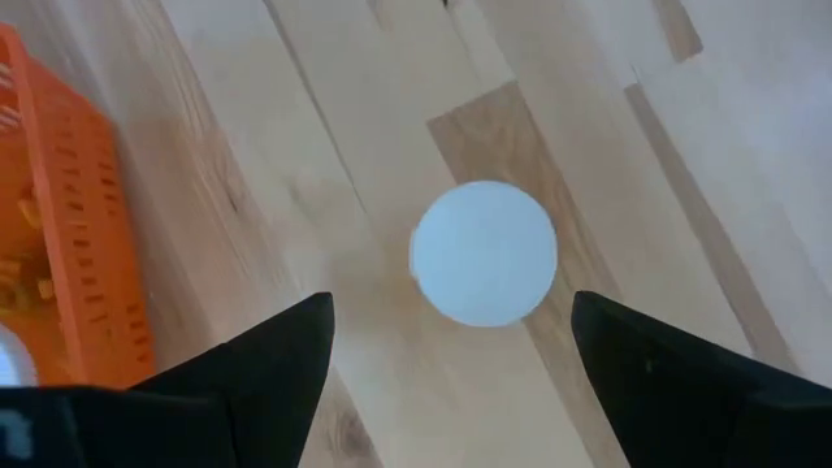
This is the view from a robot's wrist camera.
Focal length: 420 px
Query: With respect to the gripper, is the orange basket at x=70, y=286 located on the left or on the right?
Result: Looks like left.
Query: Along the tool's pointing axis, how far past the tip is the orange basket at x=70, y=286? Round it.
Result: About 3 centimeters along the axis.
